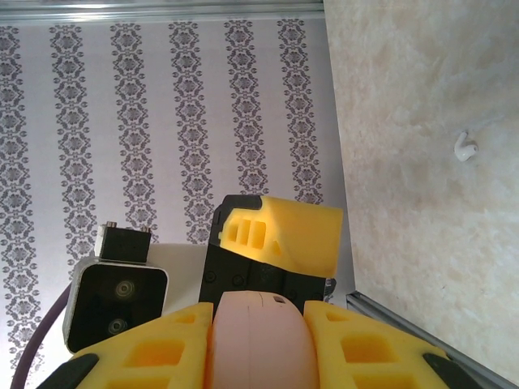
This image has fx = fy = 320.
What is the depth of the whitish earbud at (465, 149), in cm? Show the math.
Actual span ≈ 2.5 cm
Opposite edges: (457, 139), (470, 156)
Span in the image = √((470 − 457)² + (156 − 139)²) = 21 px
Distance = focal length × actual span / span in the image = 320 × 2.5 / 21 = 38.1 cm
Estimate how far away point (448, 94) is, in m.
0.377
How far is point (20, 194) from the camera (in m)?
0.718
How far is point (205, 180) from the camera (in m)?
0.767
